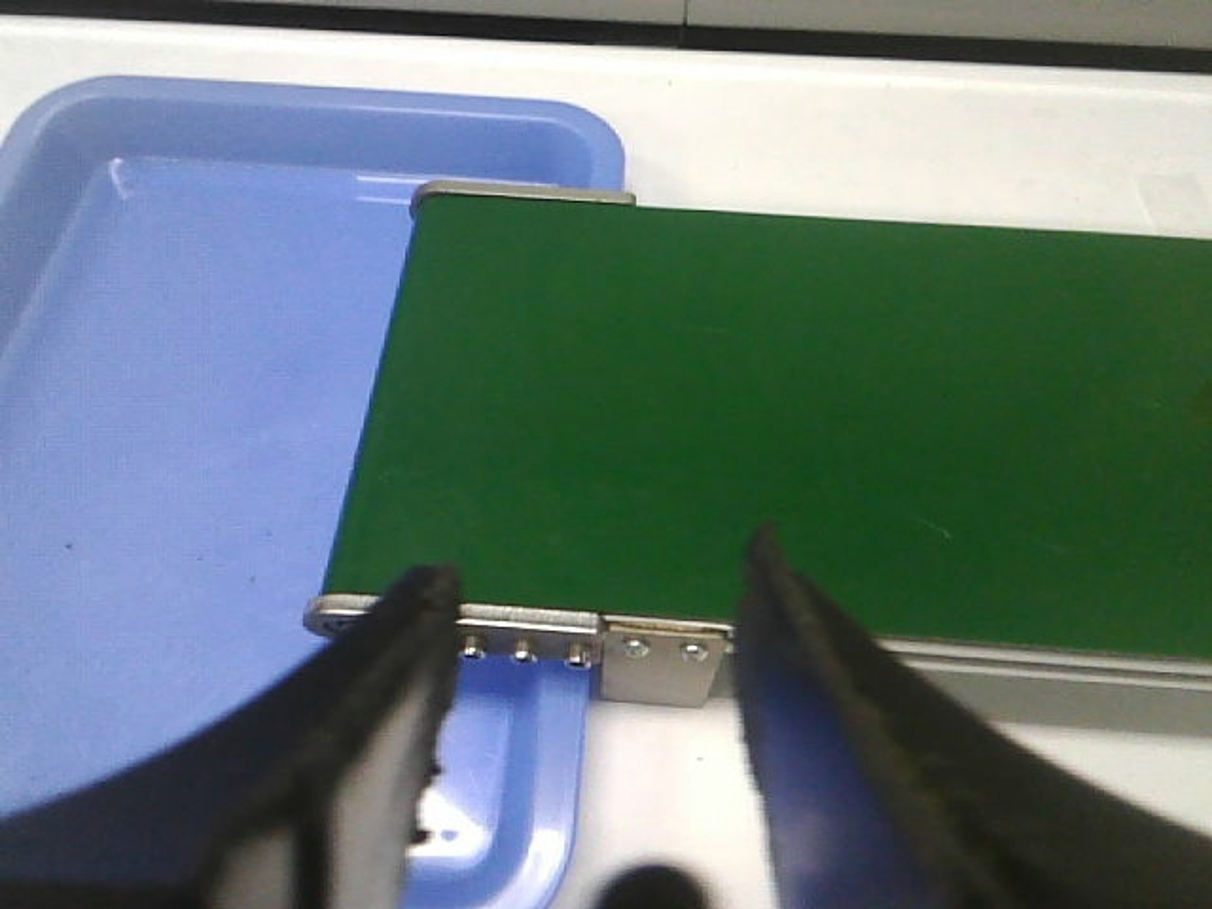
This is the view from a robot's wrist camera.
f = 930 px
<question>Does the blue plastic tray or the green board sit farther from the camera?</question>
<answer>The blue plastic tray</answer>
